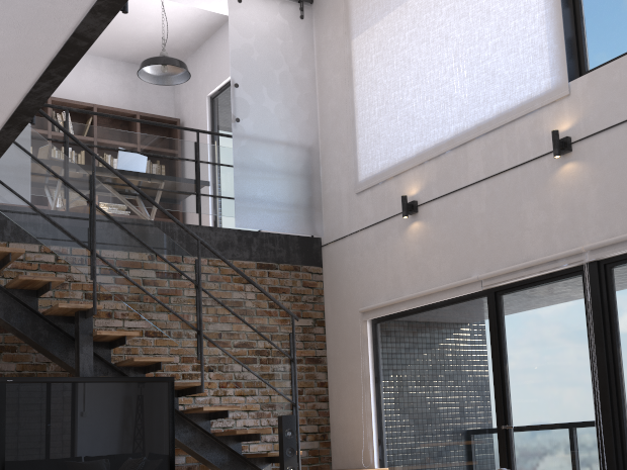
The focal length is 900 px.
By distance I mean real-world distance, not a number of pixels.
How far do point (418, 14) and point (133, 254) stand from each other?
312cm

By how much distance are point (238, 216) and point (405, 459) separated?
8.67 ft

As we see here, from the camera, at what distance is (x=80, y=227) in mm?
6520

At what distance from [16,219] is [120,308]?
1.48 metres

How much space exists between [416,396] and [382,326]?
770mm

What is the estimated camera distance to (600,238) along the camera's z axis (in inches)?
225

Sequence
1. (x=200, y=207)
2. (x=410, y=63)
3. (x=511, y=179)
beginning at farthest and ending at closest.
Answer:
(x=200, y=207) > (x=410, y=63) > (x=511, y=179)

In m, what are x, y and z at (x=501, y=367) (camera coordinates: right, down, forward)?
(1.38, 0.98, 6.49)

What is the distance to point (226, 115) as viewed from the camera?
11.0 m

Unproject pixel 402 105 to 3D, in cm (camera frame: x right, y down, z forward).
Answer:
(77, -110, 773)

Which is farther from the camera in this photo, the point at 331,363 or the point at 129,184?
the point at 331,363

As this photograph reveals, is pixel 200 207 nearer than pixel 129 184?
No

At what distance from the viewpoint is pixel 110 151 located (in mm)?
7932

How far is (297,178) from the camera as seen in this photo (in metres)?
8.67

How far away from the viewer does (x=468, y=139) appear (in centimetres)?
693

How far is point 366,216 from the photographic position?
809 centimetres

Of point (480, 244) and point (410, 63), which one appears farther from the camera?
point (410, 63)

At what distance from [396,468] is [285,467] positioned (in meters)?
1.18

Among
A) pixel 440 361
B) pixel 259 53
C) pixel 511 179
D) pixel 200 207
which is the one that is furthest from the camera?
pixel 259 53

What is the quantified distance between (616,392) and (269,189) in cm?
401

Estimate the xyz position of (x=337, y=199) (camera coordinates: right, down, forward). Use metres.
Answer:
(0.23, -0.33, 8.54)

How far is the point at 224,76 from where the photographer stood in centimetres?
1096

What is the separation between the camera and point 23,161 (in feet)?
21.1
